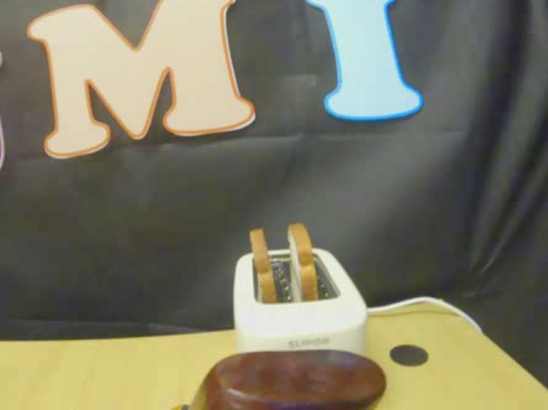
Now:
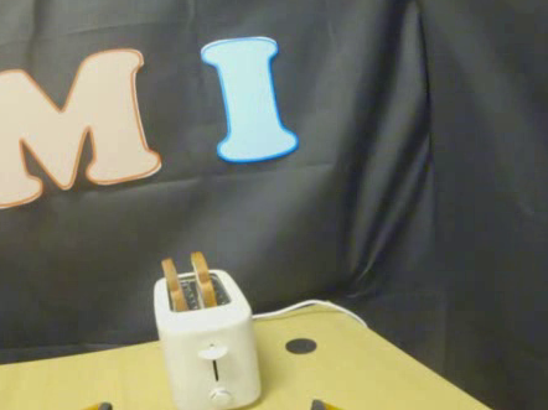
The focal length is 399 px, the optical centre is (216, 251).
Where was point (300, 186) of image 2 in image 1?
[423, 155]
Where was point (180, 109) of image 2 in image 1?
[279, 54]
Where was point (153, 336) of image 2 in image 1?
[228, 323]
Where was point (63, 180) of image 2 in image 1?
[136, 128]
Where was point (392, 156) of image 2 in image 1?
[526, 131]
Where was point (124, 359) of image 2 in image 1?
[189, 348]
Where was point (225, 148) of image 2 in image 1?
[333, 101]
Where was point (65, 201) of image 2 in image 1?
[136, 153]
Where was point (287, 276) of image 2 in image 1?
[401, 264]
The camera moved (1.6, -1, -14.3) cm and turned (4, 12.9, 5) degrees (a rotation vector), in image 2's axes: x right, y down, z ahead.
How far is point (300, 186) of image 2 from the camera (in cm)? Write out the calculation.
In image 1: (423, 155)
Lens distortion: too large to triangulate
Depth by eye ≈ 78.3 cm
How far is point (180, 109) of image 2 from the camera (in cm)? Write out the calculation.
In image 1: (279, 54)
Lens distortion: too large to triangulate
Depth by eye ≈ 76.3 cm
